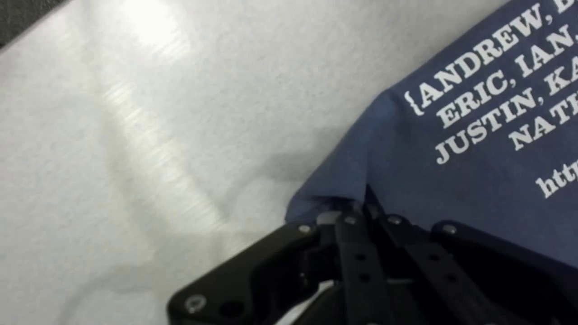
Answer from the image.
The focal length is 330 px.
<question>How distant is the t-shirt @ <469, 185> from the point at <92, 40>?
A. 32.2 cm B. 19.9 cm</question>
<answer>B.</answer>
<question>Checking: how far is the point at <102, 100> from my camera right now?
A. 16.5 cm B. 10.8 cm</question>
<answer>A.</answer>
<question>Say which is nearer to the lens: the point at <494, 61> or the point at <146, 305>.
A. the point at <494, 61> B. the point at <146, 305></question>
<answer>A.</answer>
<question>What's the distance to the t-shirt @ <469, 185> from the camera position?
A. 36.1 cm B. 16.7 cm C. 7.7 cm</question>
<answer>B.</answer>
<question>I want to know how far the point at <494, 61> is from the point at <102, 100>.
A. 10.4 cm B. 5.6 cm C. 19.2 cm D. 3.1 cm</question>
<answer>C.</answer>
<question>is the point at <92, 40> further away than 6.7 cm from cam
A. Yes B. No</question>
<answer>A.</answer>
